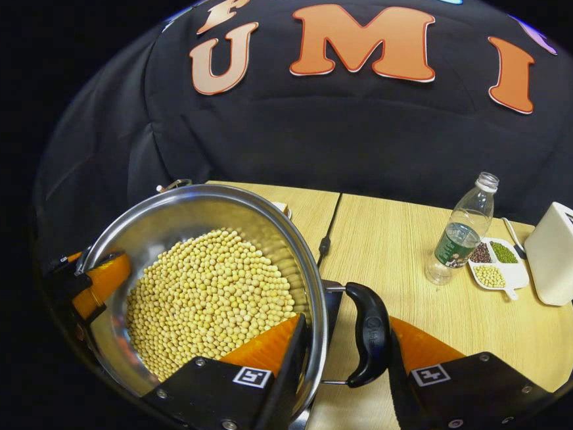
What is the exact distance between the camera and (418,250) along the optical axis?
0.271 m

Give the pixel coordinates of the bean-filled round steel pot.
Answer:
[134,227]

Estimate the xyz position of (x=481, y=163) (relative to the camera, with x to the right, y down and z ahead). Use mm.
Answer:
(420, -146, 302)

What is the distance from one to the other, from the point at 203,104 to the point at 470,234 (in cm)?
65.8

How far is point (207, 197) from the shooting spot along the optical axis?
197mm

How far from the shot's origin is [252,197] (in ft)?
0.584

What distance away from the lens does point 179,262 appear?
0.203 m

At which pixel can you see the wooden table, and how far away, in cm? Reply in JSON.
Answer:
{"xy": [389, 248], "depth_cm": 28.3}

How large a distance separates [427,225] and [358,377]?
1.116 feet

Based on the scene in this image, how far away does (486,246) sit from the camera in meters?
0.228

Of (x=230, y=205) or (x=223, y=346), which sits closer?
(x=223, y=346)

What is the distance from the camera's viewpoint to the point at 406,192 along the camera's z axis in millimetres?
438

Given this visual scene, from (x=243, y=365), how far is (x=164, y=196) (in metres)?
0.196

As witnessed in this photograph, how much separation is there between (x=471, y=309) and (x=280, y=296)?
0.245 meters

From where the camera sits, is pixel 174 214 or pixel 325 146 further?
pixel 325 146

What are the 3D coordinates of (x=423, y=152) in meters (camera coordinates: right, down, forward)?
(0.281, -0.158, 0.358)

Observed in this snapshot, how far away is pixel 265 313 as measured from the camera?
15.7 centimetres

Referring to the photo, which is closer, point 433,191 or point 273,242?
point 273,242

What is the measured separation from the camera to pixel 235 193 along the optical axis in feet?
0.609
